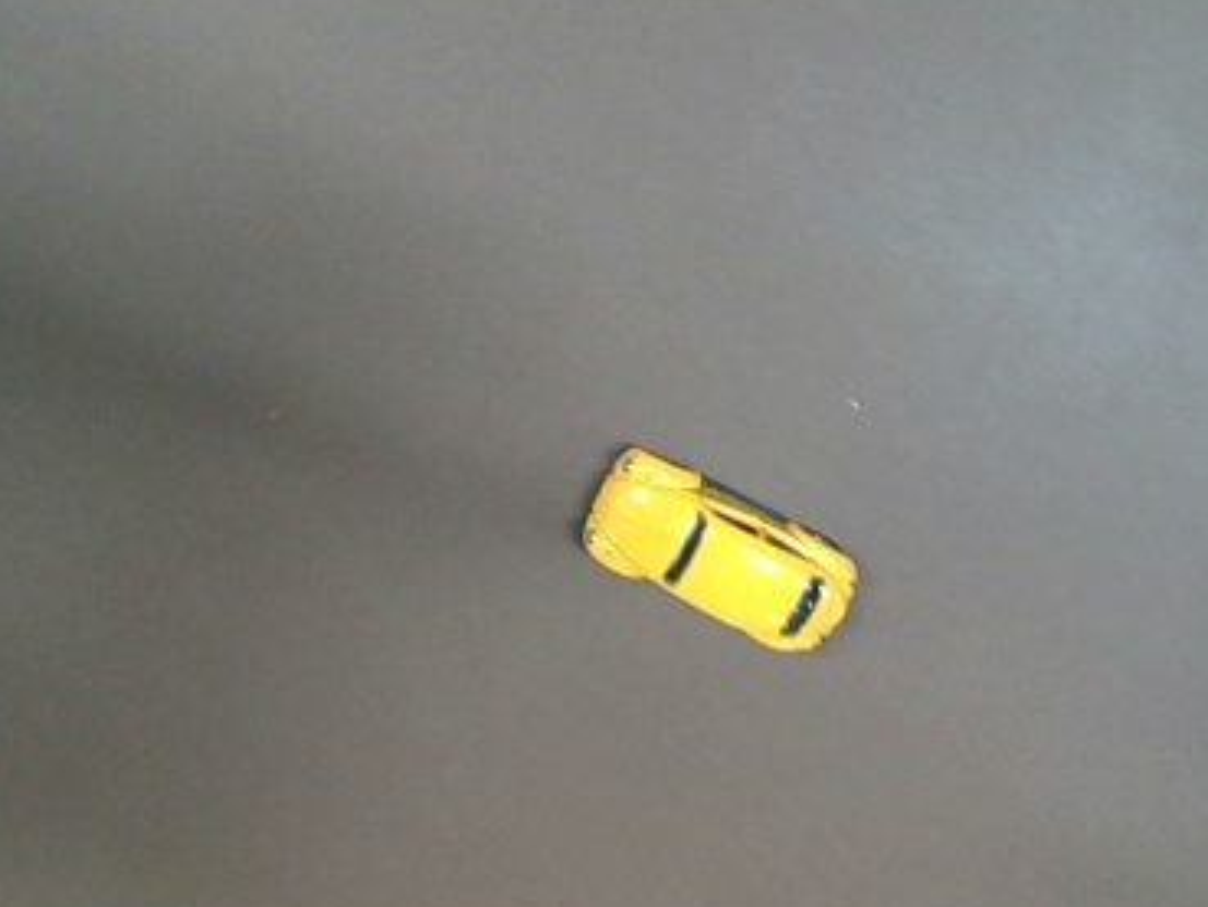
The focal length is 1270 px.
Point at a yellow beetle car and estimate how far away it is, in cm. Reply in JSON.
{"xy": [662, 525], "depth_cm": 45.9}
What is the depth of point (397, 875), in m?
0.535
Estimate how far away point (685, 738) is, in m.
0.520
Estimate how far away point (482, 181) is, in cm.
46.3
